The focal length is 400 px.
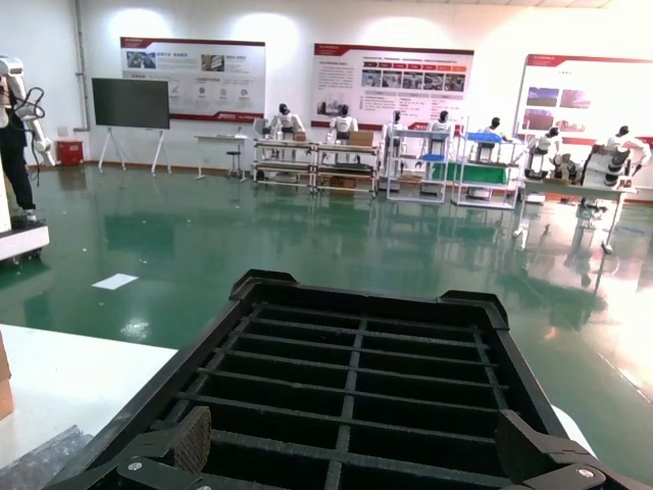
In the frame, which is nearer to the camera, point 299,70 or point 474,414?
point 474,414

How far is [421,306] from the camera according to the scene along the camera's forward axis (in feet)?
1.701

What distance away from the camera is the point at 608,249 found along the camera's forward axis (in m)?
3.984

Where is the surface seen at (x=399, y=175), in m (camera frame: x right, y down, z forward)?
(1.044, -1.071, 5.906)

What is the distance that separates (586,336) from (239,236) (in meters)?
2.841

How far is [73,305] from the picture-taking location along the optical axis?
2.351 m

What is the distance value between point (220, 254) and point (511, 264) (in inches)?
97.42

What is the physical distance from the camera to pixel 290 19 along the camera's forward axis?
5940 millimetres

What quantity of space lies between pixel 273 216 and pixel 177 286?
1.920 metres

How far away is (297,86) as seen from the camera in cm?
614.0

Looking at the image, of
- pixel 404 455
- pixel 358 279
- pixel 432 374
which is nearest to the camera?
pixel 404 455

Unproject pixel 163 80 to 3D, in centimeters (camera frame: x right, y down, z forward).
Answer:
(-262.4, -266.7, 631.9)

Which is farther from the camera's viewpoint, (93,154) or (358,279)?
(93,154)

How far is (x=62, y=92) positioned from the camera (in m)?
6.275

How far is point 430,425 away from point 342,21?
651.6 centimetres

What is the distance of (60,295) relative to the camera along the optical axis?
2464 mm

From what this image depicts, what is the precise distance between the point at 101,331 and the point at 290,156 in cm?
434.4

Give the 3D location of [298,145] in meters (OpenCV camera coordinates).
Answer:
(-0.430, -1.455, 5.699)

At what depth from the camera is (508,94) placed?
18.741ft

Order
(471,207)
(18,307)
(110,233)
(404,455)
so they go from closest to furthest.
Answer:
(404,455) < (18,307) < (110,233) < (471,207)

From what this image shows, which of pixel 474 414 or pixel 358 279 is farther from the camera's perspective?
pixel 358 279

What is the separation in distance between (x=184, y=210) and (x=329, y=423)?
459.9cm

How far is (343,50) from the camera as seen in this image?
19.432ft
